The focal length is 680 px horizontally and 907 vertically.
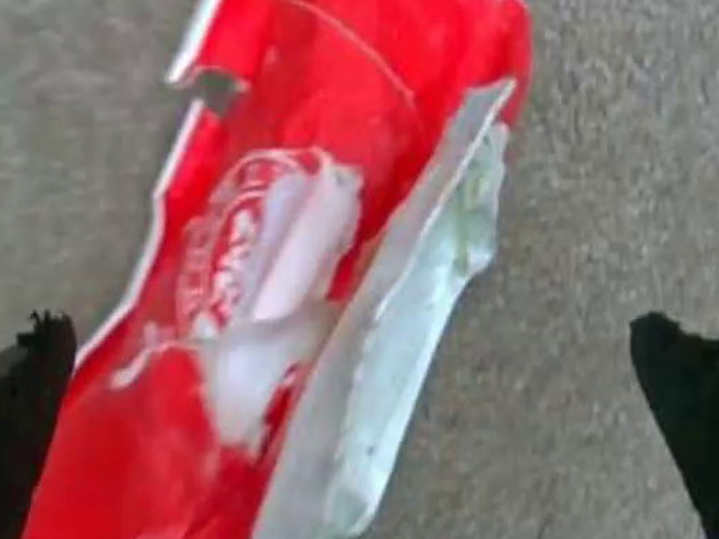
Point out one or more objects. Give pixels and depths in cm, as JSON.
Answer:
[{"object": "red-white wrapper", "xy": [286, 343], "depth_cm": 13.5}]

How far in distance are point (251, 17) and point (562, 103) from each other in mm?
87

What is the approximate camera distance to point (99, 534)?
0.140 meters

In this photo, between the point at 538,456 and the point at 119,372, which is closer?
the point at 119,372

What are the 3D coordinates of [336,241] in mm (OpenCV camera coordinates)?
(-5, -4, 138)

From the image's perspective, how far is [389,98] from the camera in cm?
14.8

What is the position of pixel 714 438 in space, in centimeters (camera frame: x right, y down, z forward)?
(5.4, 1.9, 10.6)

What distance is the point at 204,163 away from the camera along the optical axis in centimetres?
17.1

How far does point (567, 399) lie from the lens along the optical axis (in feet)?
0.624

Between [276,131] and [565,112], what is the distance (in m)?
0.087

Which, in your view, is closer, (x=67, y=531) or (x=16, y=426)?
(x=16, y=426)

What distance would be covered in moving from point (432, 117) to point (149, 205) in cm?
7.7

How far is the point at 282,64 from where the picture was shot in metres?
0.152

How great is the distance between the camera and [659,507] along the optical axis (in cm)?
19.3

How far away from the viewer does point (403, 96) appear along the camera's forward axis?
0.149 meters

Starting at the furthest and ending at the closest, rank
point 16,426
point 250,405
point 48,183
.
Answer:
point 48,183
point 250,405
point 16,426

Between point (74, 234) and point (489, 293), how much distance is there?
112 millimetres

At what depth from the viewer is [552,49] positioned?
192mm
